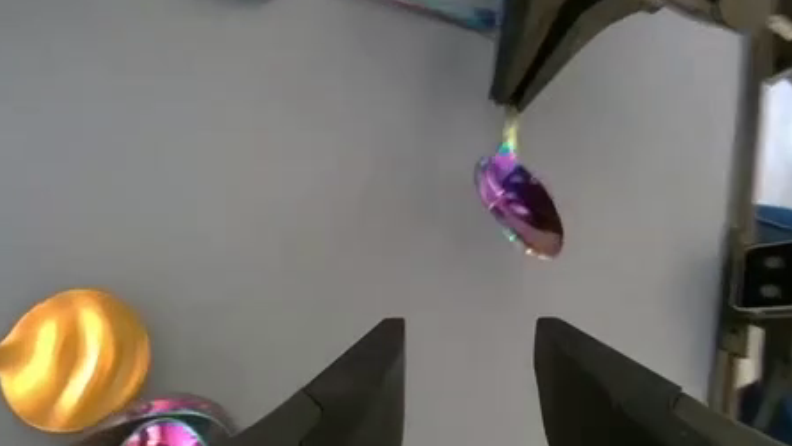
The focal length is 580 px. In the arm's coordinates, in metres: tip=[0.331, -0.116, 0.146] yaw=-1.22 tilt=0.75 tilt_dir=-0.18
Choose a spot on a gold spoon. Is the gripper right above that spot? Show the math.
Gold spoon: pixel (68, 358)
Where the gripper would land: (290, 377)
Gap right in the image: about -0.081 m
Gap up in the image: about 0.004 m
Image right, in the arm's axes = (cos(yaw), sin(yaw)) = (cos(-1.22), sin(-1.22)) = (0.344, -0.939)
Image up, in the arm's axes = (-sin(yaw), cos(yaw)) = (0.939, 0.344)
Move = gap right * image right + gap up * image up = -0.081 * (0.344, -0.939) + 0.004 * (0.939, 0.344) = (-0.024, 0.077) m
Goal = tip + move = (0.331, -0.116) + (-0.024, 0.077) = (0.307, -0.039) m
Distance to move = sqrt((-0.024)^2 + 0.077^2) = 0.081 m
Lined up (within 0.02 m)? 0.081 >= 0.02, so no
